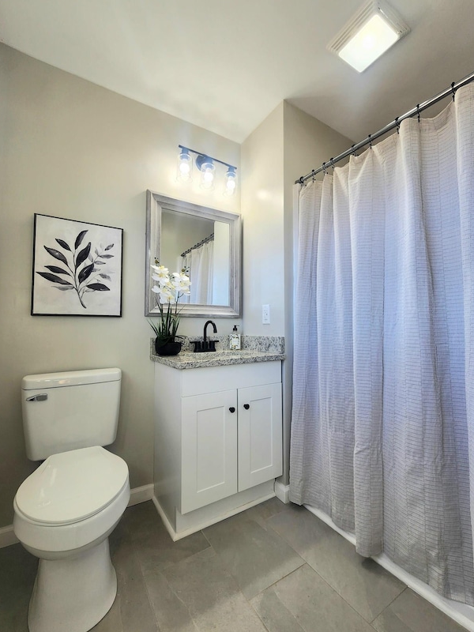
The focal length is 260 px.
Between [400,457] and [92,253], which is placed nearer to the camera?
[400,457]

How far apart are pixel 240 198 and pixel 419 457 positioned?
196 centimetres

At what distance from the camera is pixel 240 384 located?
1436mm

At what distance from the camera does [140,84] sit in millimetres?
1606

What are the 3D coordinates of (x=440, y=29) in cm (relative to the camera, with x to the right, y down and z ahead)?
(101, -141, 127)

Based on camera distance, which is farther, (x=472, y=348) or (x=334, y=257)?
(x=334, y=257)

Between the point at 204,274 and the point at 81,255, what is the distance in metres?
0.75

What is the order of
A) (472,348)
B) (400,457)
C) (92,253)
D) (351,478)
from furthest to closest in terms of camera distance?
1. (92,253)
2. (351,478)
3. (400,457)
4. (472,348)

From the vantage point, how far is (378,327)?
1162mm

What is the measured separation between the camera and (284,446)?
158 centimetres

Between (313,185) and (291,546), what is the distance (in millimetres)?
1925

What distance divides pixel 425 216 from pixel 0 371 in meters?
2.05

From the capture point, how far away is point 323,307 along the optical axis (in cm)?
142

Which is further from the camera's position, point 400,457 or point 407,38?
point 407,38

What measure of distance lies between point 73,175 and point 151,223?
47 cm

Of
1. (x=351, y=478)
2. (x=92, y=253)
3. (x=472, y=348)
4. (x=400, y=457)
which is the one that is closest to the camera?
(x=472, y=348)

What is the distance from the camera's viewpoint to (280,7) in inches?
47.5

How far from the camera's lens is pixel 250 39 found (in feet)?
4.40

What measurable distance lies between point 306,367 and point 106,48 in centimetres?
205

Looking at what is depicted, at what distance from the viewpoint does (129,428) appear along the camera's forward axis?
62.8 inches

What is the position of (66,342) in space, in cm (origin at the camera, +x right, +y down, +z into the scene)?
(-93, 15, 144)

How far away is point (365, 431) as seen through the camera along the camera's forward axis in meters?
1.13

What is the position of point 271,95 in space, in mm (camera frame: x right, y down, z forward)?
(224, -1416, 1676)
